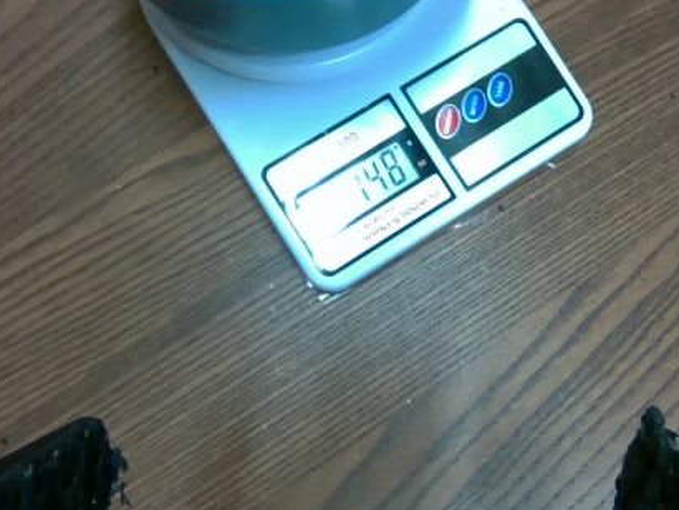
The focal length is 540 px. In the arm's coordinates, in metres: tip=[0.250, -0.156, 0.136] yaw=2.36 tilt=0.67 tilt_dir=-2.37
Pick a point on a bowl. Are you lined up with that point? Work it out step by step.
Bowl: pixel (312, 19)
Where the gripper would land if lowered straight down: (372, 406)
Error right in the picture ≈ -0.021 m
Error up in the picture ≈ 0.127 m
Picture right, in the arm's axes = (cos(yaw), sin(yaw)) = (cos(2.36), sin(2.36)) = (-0.710, 0.704)
Picture up, in the arm's axes = (-sin(yaw), cos(yaw)) = (-0.704, -0.710)
Move = error right · picture right + error up · picture up = -0.021 · (-0.710, 0.704) + 0.127 · (-0.704, -0.710) = (-0.074, -0.105) m
New position = tip + move = (0.250, -0.156) + (-0.074, -0.105) = (0.176, -0.261) m
Length of the move = √((-0.074)² + (-0.105)²) = 0.128 m
Lined up (within 0.02 m)? 0.128 ≥ 0.02, so no
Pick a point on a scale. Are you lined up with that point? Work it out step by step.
Scale: pixel (381, 128)
Where the gripper would land if lowered straight down: (372, 406)
Error right in the picture ≈ 0.003 m
Error up in the picture ≈ 0.120 m
Picture right, in the arm's axes = (cos(yaw), sin(yaw)) = (cos(2.36), sin(2.36)) = (-0.710, 0.704)
Picture up, in the arm's axes = (-sin(yaw), cos(yaw)) = (-0.704, -0.710)
Move = error right · picture right + error up · picture up = 0.003 · (-0.710, 0.704) + 0.120 · (-0.704, -0.710) = (-0.087, -0.083) m
New position = tip + move = (0.250, -0.156) + (-0.087, -0.083) = (0.163, -0.239) m
Length of the move = √((-0.087)² + (-0.083)²) = 0.120 m
Lined up (within 0.02 m)? 0.120 ≥ 0.02, so no
